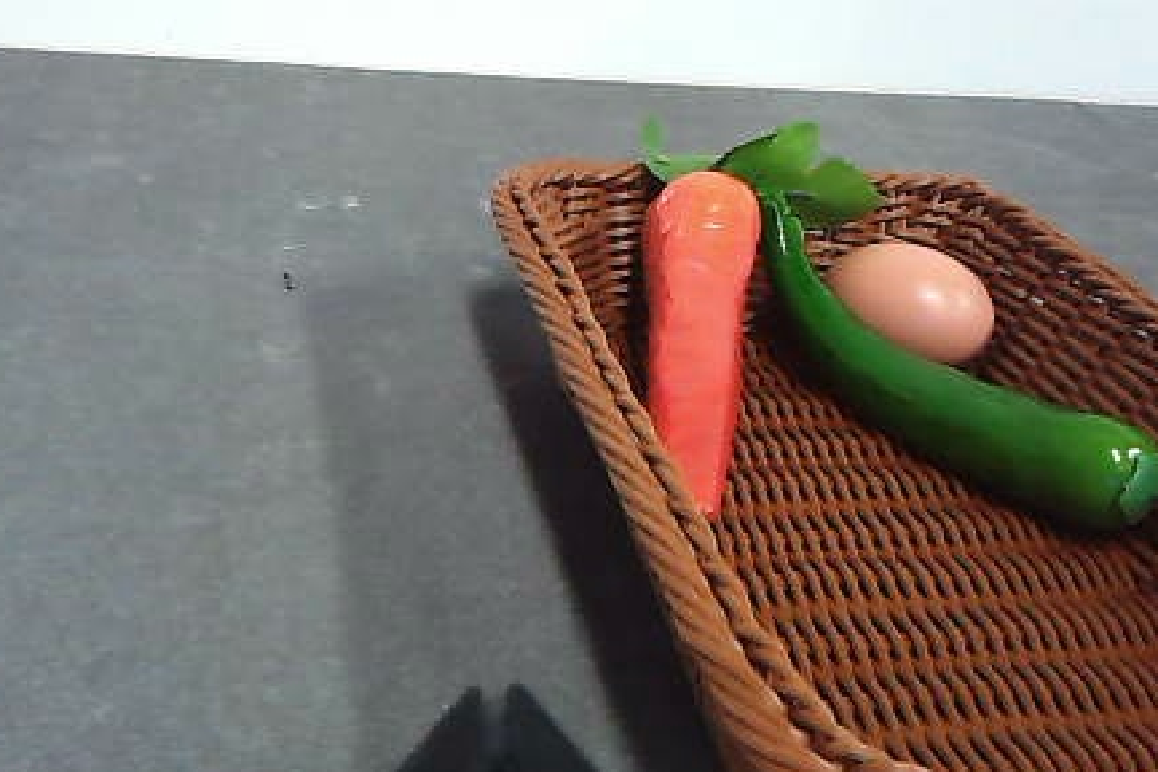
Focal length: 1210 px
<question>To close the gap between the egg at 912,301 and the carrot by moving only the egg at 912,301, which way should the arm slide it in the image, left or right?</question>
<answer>left</answer>
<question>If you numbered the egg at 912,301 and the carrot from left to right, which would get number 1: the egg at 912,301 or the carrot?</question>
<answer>the carrot</answer>
